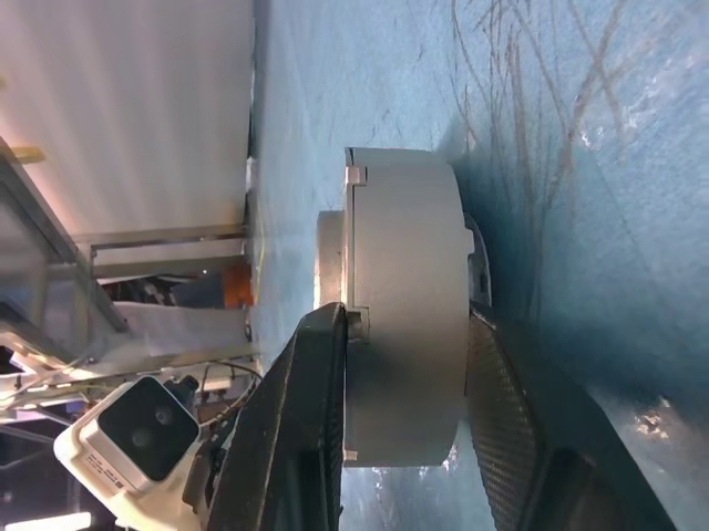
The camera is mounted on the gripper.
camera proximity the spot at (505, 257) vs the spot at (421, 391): the spot at (421, 391)
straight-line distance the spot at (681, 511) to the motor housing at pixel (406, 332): 5.7cm
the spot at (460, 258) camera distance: 9.2cm
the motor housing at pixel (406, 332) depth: 8.8cm
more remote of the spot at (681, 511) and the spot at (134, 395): the spot at (134, 395)
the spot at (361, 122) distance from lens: 22.4cm
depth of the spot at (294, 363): 7.4cm
